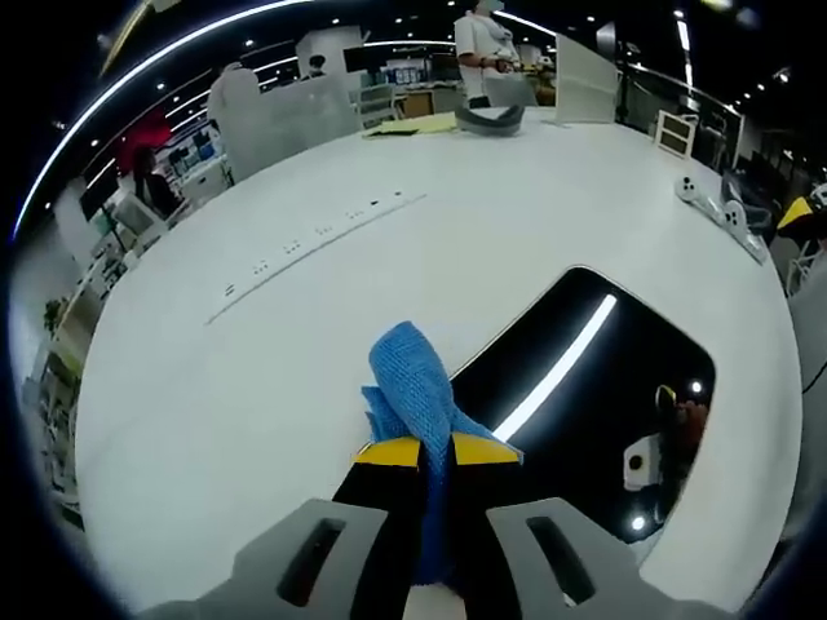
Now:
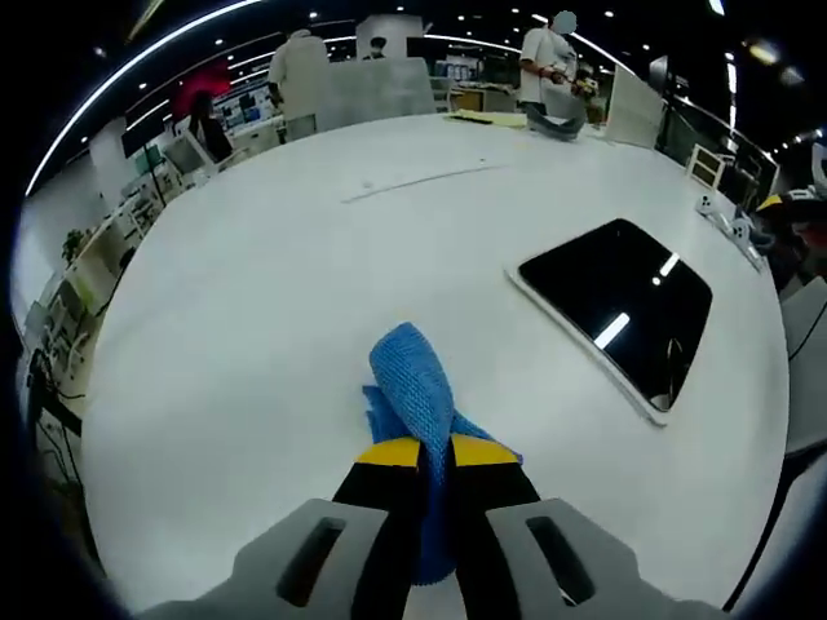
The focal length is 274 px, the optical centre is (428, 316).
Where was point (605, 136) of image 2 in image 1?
[555, 118]
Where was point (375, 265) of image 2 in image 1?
[215, 438]
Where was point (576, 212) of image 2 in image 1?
[497, 272]
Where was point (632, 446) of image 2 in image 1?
out of view
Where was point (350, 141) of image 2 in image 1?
[254, 196]
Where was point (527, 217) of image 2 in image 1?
[406, 314]
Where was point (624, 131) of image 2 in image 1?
[578, 109]
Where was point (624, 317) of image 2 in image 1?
hidden
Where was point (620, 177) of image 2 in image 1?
[576, 174]
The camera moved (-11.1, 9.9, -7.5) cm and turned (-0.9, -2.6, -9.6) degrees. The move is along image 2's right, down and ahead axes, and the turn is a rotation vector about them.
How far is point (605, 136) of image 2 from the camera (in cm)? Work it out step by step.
Match in image 1: (555, 118)
Lens distortion: too large to triangulate
Estimated depth ~ 71.9 cm
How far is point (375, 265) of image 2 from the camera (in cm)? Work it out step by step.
Match in image 1: (215, 438)
Lens distortion: too large to triangulate
Estimated depth ~ 21.6 cm
